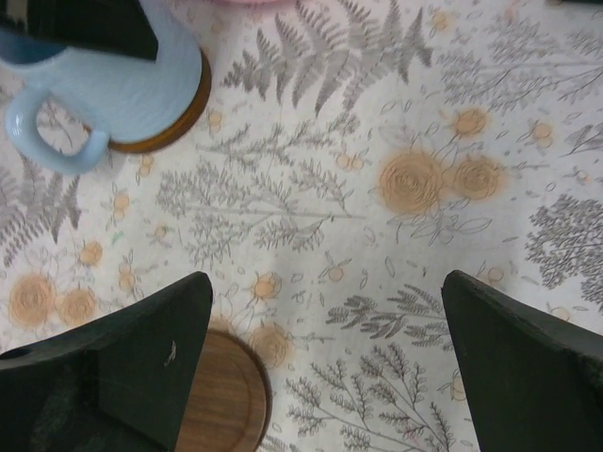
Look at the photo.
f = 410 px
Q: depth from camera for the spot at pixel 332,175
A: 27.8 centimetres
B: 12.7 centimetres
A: A
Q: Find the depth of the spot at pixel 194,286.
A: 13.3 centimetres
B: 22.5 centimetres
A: A
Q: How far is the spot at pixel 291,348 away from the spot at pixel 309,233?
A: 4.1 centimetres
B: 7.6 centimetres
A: B
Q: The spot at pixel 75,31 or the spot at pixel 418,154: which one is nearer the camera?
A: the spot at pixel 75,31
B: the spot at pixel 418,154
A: A
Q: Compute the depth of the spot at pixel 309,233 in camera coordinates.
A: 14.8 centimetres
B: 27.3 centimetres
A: B
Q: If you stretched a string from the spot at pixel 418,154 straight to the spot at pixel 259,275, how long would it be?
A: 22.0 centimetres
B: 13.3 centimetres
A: B
